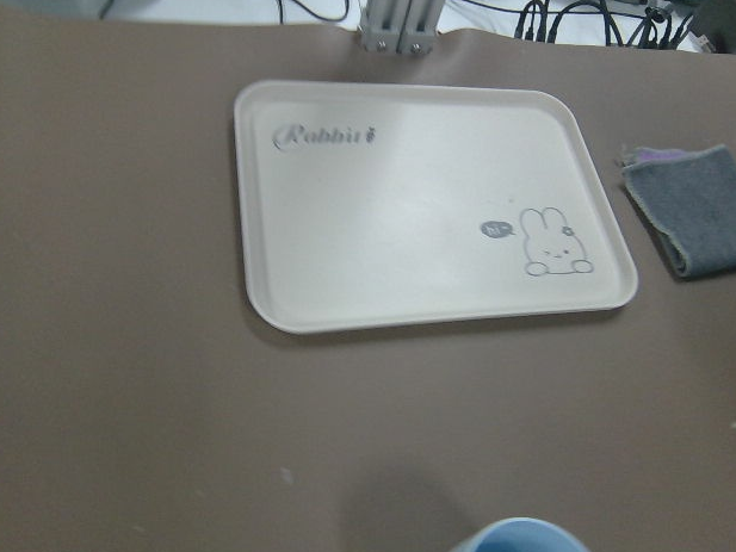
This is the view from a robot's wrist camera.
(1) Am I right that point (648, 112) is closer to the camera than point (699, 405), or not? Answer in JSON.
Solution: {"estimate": false}
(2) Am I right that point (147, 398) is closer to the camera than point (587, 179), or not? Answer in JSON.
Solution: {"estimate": true}
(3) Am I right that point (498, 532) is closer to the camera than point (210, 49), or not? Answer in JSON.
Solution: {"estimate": true}
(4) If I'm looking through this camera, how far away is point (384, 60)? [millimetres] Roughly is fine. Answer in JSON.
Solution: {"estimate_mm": 524}
